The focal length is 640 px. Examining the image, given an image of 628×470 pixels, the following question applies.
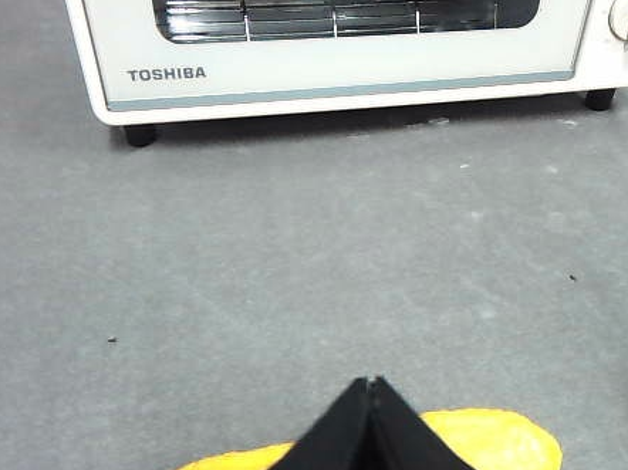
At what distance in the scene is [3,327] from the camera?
29.4 centimetres

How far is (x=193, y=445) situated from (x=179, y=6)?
23.2 cm

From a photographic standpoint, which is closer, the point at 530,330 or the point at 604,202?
the point at 530,330

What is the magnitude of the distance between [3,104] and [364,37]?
25.6 centimetres

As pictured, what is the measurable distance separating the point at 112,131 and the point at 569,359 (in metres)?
0.32

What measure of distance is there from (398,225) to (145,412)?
0.540 ft

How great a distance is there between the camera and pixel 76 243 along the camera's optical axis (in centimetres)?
34.0

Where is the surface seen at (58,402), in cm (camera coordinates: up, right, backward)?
(-6.6, -9.9, -25.9)

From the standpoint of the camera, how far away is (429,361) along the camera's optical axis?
27.1 centimetres

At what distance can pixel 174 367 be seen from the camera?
0.27 meters

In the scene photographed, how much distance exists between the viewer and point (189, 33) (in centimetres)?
36.5

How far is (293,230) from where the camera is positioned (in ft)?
1.14

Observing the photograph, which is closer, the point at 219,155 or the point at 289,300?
the point at 289,300

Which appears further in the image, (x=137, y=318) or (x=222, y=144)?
(x=222, y=144)

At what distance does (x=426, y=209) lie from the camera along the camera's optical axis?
1.188ft

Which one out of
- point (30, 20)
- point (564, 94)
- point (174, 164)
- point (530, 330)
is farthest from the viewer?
point (30, 20)

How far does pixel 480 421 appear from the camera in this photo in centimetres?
20.3

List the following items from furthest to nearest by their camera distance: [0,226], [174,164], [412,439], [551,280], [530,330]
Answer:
[174,164]
[0,226]
[551,280]
[530,330]
[412,439]

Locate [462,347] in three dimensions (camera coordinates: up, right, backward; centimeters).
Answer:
(-4.9, 6.5, -27.7)

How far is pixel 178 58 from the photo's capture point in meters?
0.37

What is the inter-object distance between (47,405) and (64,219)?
0.13m

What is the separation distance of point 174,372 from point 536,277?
17.8cm

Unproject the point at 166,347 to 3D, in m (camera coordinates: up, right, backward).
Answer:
(-0.048, -0.063, -0.281)
